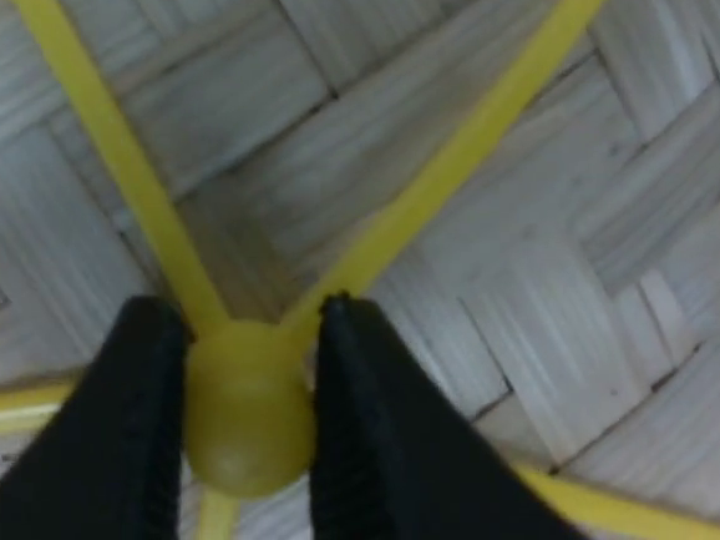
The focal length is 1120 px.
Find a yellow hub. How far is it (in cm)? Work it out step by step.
Position in the image: (251, 413)
Edge pixels: (249, 322), (249, 498)
Apparent span = 498 - 322 = 176 px
Real span: about 1.8 cm
Distance = focal length * real span / apparent span = 1120 * 1.8 / 176 = 11.5 cm
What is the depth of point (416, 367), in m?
0.100
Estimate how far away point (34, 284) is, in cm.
12.6
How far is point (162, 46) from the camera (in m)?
0.125
